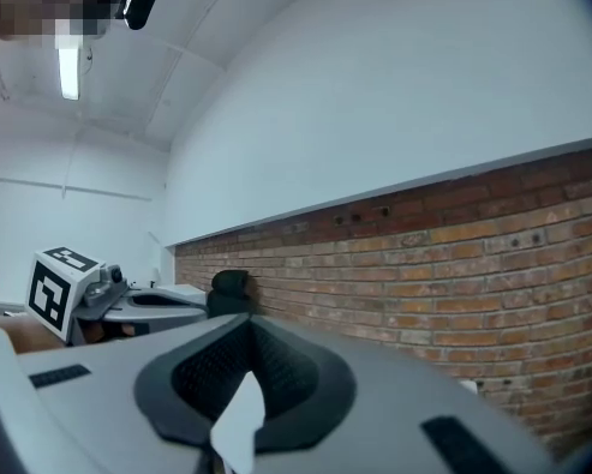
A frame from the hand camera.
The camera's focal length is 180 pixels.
How far does the spot at column 257, row 219 lie from the point of view of this shot?
[1] 35 inches
[2] 21 inches
1
What distance separates the spot at column 390, row 107 from the spot at column 257, row 219?
[1] 29 inches
[2] 50 inches
1
What's the camera's distance to the spot at column 333, row 225?
[1] 32 inches
[2] 61 inches
1
Say which is nearer to the lens: the spot at column 390, row 107 or the spot at column 174, row 247.
[1] the spot at column 390, row 107
[2] the spot at column 174, row 247
1
Estimate how far from the lens the spot at column 250, row 235 is.
[1] 93 inches
[2] 44 inches
[3] 194 inches
2
how about the spot at column 232, row 153, is it farther than 70 inches from the camera
[1] No
[2] Yes
1
Compute the depth of the spot at column 202, row 219 in camera coordinates.
[1] 73 inches
[2] 108 inches
[3] 34 inches
[4] 50 inches
4
need distance the spot at column 250, row 235 to the spot at column 202, row 219
[1] 18 inches
[2] 9 inches
[3] 5 inches
1
